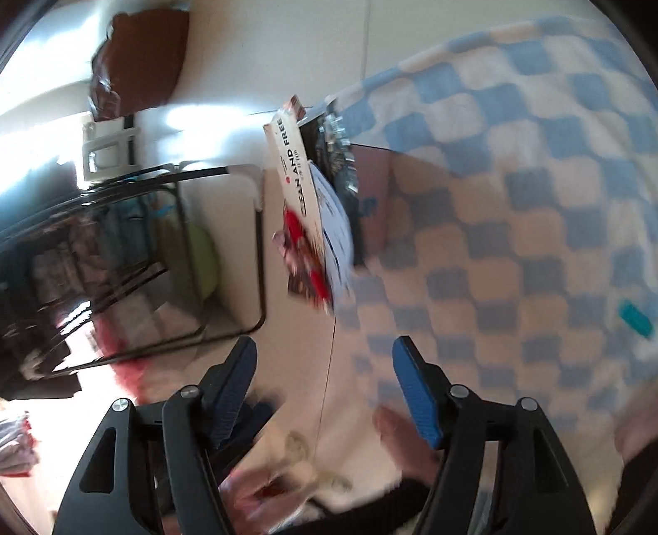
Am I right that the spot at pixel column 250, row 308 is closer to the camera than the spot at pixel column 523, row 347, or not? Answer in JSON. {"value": false}
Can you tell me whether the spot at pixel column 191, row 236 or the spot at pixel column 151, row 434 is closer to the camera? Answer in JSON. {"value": "spot at pixel column 151, row 434"}
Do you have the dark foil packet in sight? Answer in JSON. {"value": true}
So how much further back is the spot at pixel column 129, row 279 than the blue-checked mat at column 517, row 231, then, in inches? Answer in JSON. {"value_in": 21.3}
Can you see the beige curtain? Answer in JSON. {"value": false}
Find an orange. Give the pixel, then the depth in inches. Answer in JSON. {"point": null, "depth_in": null}
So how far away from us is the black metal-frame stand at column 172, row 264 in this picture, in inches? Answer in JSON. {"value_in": 33.7}
